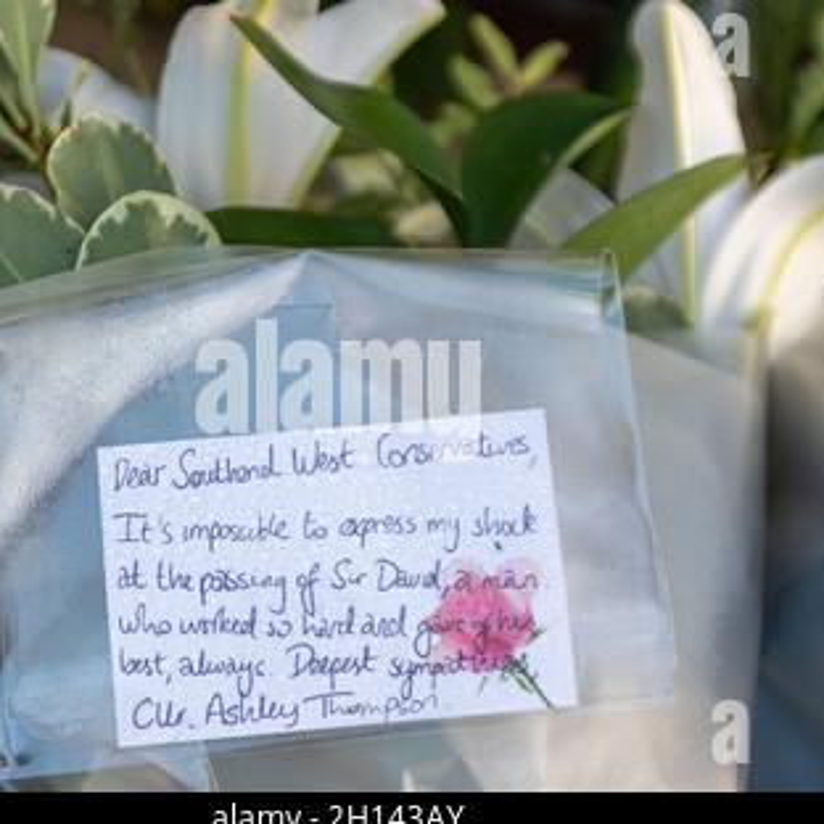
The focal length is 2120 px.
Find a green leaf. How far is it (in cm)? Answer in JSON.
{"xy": [368, 117], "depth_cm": 43.2}
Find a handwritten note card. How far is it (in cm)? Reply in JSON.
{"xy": [336, 579], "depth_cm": 42.1}
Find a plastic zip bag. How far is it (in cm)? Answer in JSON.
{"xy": [149, 394], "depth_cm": 42.1}
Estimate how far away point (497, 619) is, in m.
0.42
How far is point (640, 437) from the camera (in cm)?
43.7
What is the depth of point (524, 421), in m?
0.43
